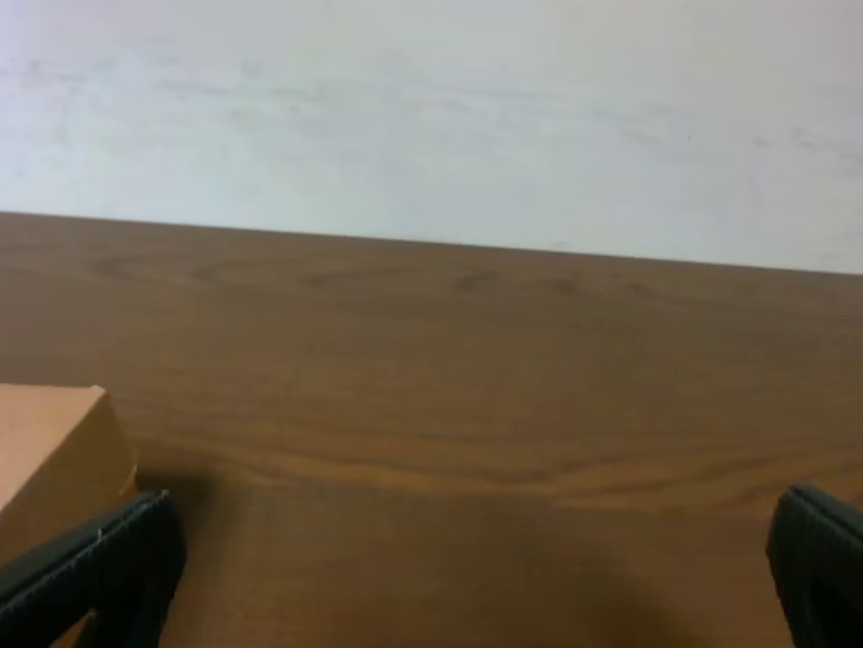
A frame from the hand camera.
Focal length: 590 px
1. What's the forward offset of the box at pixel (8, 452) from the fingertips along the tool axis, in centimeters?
roughly 8.0 centimeters
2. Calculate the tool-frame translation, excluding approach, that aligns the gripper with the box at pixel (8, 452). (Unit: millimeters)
left by 147 millimeters, down by 46 millimeters
